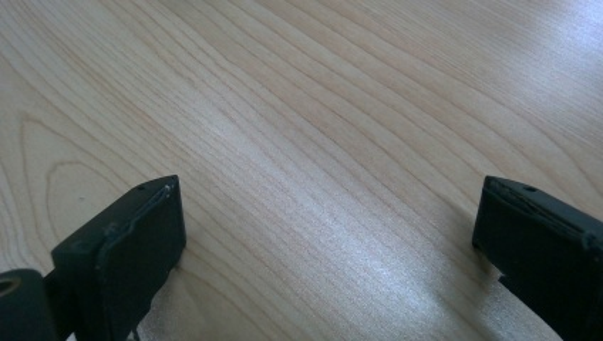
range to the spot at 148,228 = 6.8 cm
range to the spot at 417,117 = 12.0 cm
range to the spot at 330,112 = 12.1 cm
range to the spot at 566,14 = 14.6 cm
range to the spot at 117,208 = 6.8 cm
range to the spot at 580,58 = 13.3 cm
